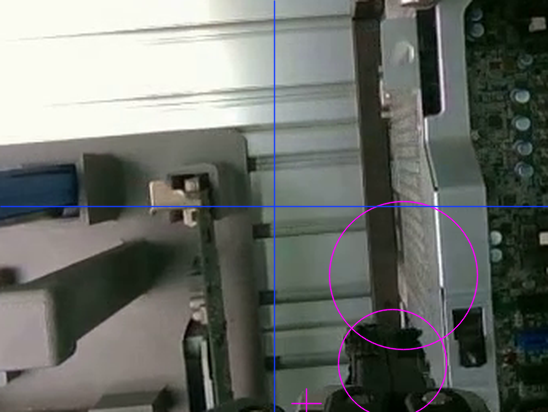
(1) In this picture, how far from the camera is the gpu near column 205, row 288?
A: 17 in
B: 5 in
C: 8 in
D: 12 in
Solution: D
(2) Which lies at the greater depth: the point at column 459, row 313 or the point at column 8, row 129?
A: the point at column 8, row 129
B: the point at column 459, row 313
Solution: A
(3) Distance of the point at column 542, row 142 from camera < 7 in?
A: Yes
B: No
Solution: B
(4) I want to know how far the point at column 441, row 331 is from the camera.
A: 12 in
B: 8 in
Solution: B
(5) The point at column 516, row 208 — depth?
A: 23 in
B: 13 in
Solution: B
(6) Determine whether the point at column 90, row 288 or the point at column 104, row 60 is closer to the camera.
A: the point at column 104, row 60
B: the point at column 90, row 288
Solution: B
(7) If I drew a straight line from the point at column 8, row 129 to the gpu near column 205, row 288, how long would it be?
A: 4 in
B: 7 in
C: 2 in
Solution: B
